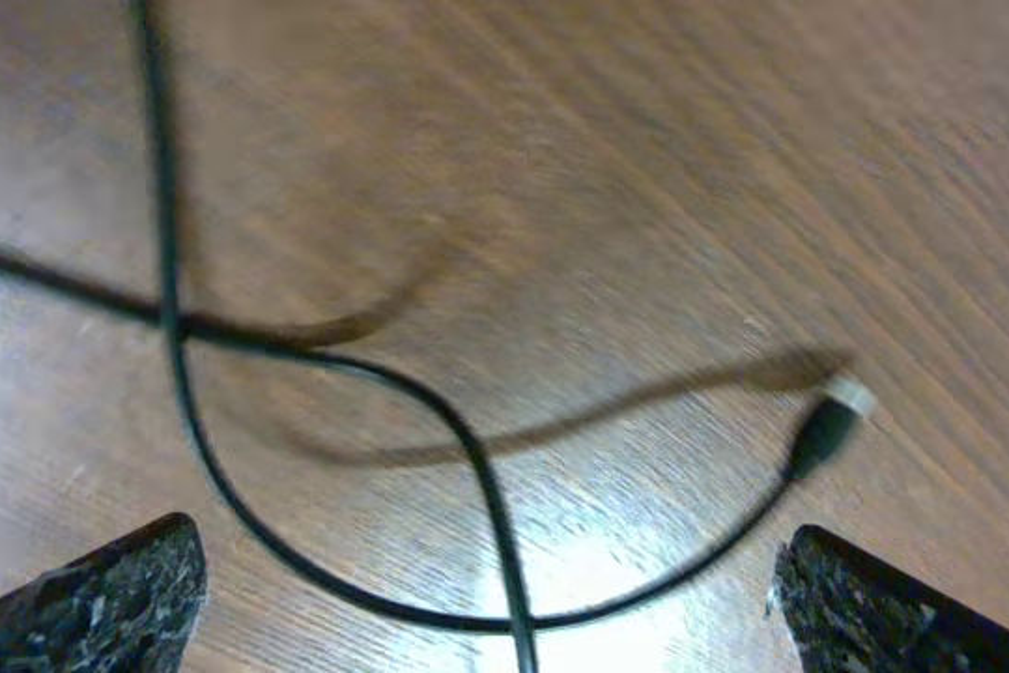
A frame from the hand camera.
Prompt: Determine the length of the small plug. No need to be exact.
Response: The actual length of the small plug is close to 3 cm.

